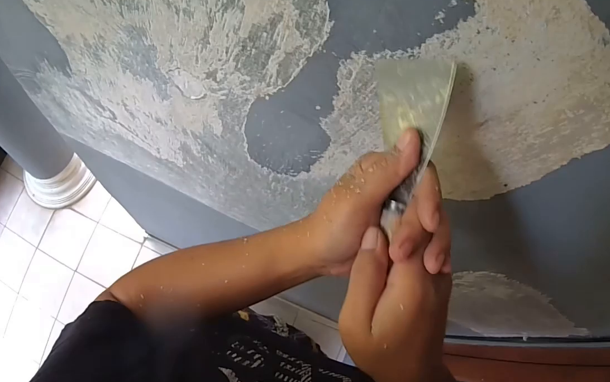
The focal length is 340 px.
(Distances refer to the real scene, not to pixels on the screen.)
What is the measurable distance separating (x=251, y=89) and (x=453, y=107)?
173mm

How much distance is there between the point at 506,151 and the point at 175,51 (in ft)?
0.96

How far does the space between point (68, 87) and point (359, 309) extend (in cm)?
49.9

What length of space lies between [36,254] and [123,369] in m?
1.80

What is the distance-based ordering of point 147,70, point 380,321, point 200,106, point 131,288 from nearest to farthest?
point 380,321, point 131,288, point 147,70, point 200,106

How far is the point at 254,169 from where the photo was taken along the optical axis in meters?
0.45

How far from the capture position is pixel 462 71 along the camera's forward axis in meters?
0.20

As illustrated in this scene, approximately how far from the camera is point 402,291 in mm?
189

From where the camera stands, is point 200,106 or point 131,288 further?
point 200,106

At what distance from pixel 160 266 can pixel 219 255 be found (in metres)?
0.07

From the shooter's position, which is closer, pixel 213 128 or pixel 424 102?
pixel 424 102

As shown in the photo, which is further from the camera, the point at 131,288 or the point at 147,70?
the point at 147,70

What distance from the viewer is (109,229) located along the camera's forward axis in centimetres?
156.4

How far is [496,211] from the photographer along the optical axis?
0.988 ft

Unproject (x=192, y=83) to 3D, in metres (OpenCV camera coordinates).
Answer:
(-0.110, -0.109, 0.318)

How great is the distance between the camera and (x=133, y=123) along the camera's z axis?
0.45m

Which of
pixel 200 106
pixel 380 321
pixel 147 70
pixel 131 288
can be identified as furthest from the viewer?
pixel 200 106

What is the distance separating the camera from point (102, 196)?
63.55 inches

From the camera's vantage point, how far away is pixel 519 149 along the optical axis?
0.746 ft

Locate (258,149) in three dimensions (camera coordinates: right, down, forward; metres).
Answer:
(-0.053, -0.049, 0.399)

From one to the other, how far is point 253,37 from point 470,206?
0.25 meters

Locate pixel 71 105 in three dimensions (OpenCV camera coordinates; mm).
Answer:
(-391, -155, 472)

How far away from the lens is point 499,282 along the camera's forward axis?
0.44m
